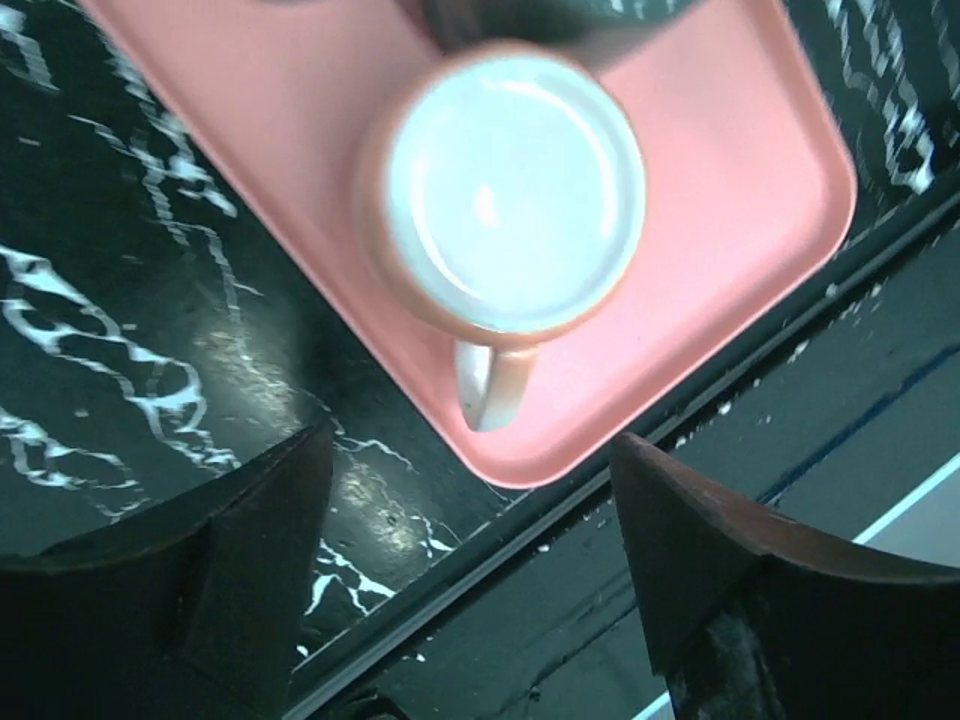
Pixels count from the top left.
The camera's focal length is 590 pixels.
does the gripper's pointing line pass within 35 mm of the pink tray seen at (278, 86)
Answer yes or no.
no
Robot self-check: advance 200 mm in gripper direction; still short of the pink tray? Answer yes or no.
no
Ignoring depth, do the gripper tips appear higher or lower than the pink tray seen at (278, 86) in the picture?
lower
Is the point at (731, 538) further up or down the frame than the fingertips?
down
